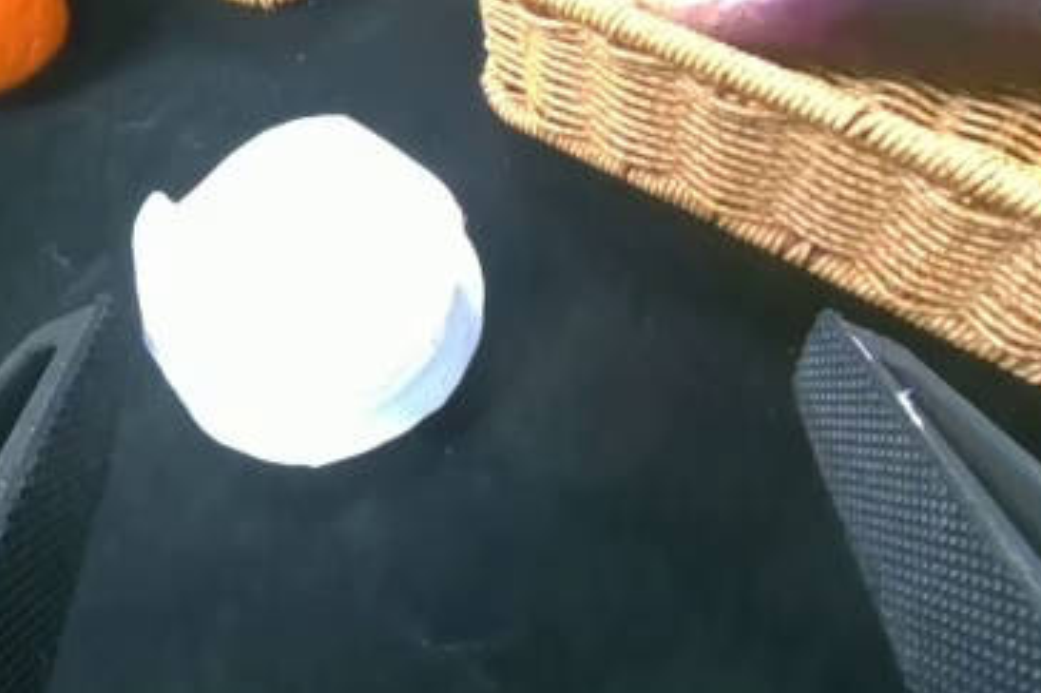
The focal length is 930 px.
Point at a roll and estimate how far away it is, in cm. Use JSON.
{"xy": [309, 289], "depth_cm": 26.9}
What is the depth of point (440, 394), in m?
0.278
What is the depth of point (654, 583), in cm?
24.6
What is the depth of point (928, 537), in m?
0.090
